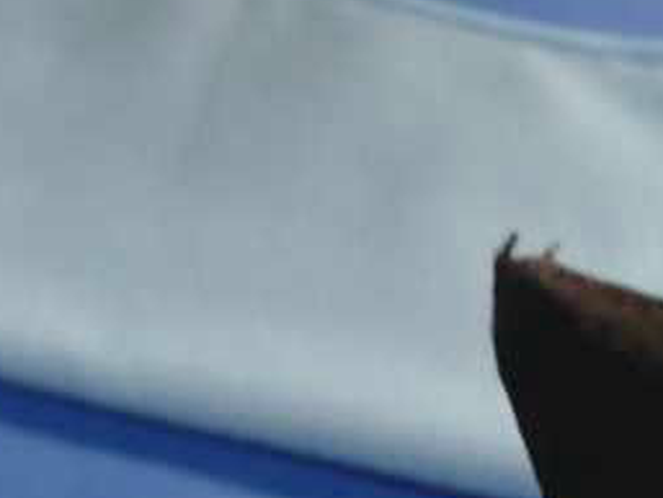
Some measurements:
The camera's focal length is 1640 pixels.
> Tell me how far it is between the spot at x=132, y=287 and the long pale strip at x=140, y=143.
That's roughly 1.7 inches.
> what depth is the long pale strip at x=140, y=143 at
15.4 inches, roughly.
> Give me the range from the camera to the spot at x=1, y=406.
14.0 inches from the camera.
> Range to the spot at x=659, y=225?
It's roughly 16.0 inches from the lens.
